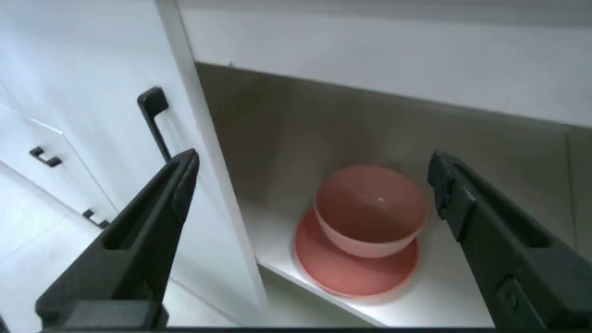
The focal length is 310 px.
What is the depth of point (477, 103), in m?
0.129
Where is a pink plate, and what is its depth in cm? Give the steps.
Location: (354, 277)
Endpoints: (294, 243), (408, 276)
Size in the image = sqrt((408 - 294)^2 + (276 - 243)^2) = 119 px
True size ≈ 15.0 cm
Distance = focal length * true size / size in the image = 310 * 15.0 / 119 = 39.1 cm
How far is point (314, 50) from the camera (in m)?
0.154
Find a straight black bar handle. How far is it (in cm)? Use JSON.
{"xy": [153, 103], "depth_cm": 25.7}
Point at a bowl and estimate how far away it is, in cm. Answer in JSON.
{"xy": [371, 203], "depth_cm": 44.0}
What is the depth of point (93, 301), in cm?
6.2
